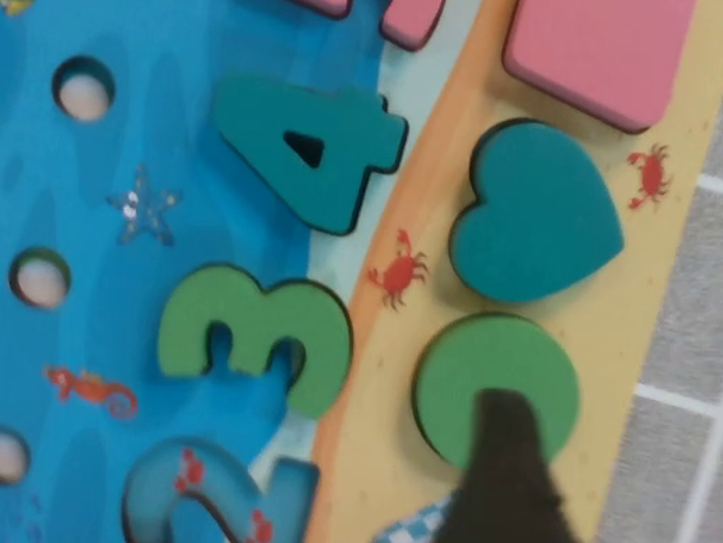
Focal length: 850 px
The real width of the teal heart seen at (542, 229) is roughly 33mm.
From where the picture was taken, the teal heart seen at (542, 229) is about 171mm away.
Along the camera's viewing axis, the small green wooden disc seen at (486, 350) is 172mm out.
